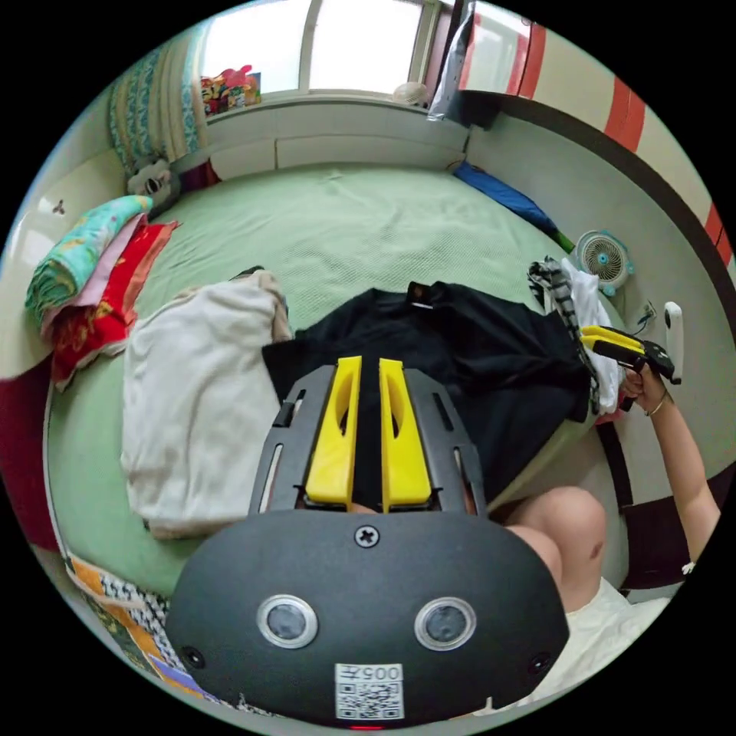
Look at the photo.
pixel (225, 234) distance from viewpoint: 20 inches
pixel (329, 254) depth from viewpoint: 18 inches
pixel (225, 234) ↔ pixel (236, 416) distance: 25 inches
farther of pixel (538, 522) and pixel (184, 398): Pixel (538, 522)
pixel (236, 416) depth: 9 inches
pixel (356, 220) depth estimate: 22 inches
Distance (pixel (329, 254), pixel (184, 398)): 17 inches
pixel (241, 219) distance to camera: 21 inches
